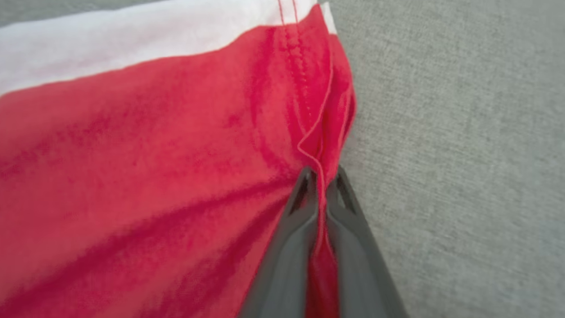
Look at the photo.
Is the spot at (14,200) more than 14 cm from where the picture was taken?
=> No.
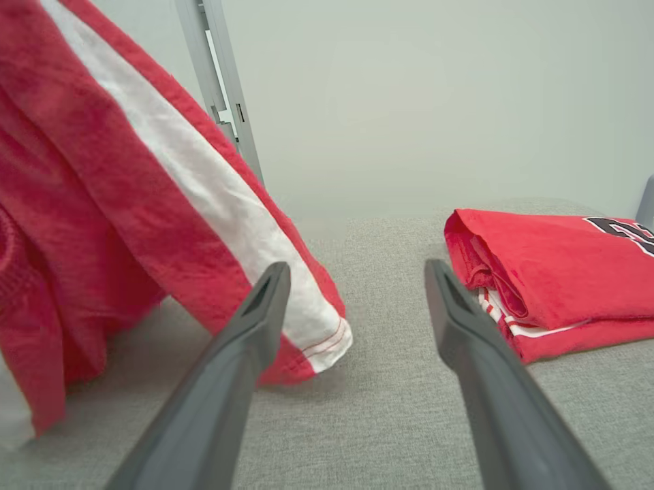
Is the spot at (556,287) more than 50 cm from where the picture was taken?
=> No.
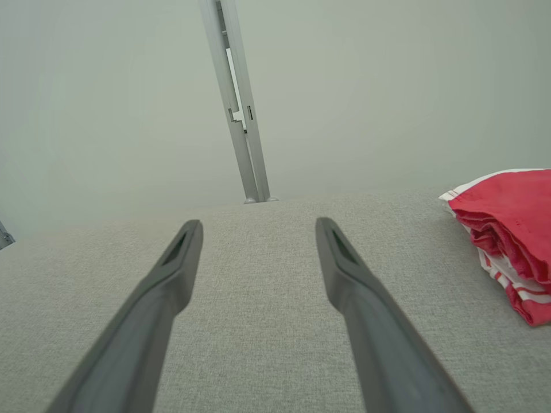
Is the spot at (398,25) more than 200 cm from where the picture was taken?
=> No.
